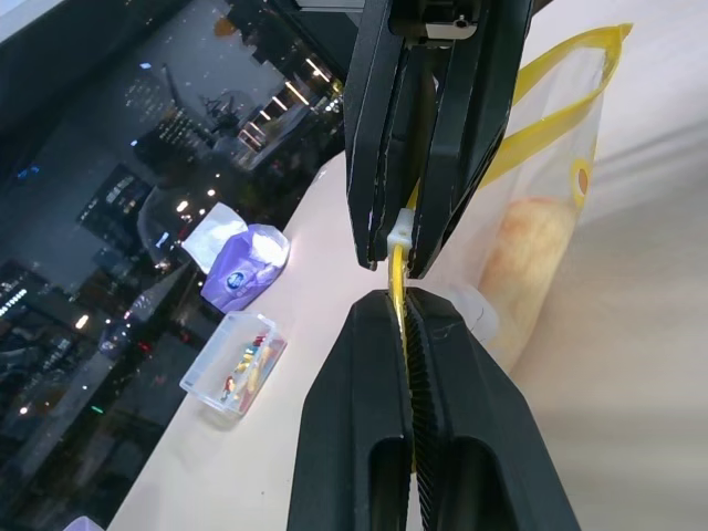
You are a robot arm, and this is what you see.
### Is it the surface at x=575, y=387 or the surface at x=469, y=185 that's closer to the camera?
the surface at x=469, y=185

### Is the surface at x=518, y=399 located more distant from the camera compared to the orange snack seen at x=523, y=247?
no

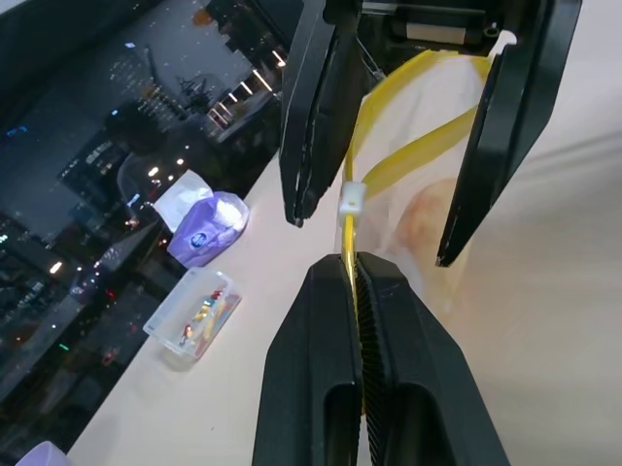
### Is it the white slider seen at x=352, y=196 or the surface at x=155, y=370 that's closer to the camera?
the white slider seen at x=352, y=196

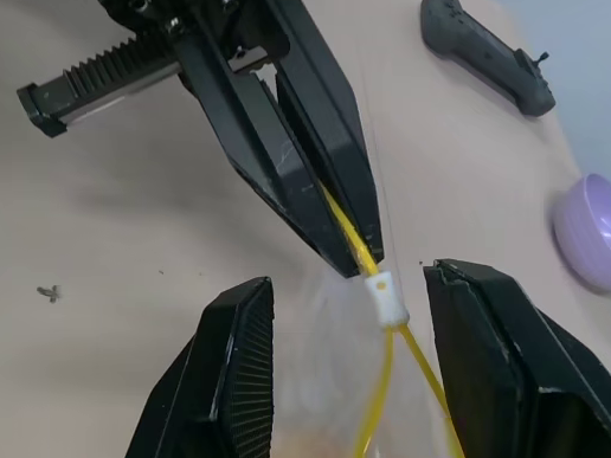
### Is it the surface at x=338, y=210 or the surface at x=422, y=76 that's closer to the camera?
the surface at x=338, y=210

